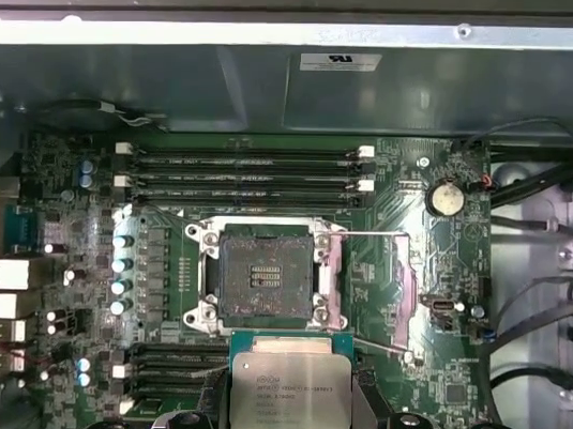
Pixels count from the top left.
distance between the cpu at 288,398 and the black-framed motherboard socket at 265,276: 12.1cm
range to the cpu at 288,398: 14.9cm
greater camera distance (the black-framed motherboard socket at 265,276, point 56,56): the black-framed motherboard socket at 265,276
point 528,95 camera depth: 19.4cm
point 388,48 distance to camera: 12.8cm
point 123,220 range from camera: 26.7cm
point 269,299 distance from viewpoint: 26.6cm
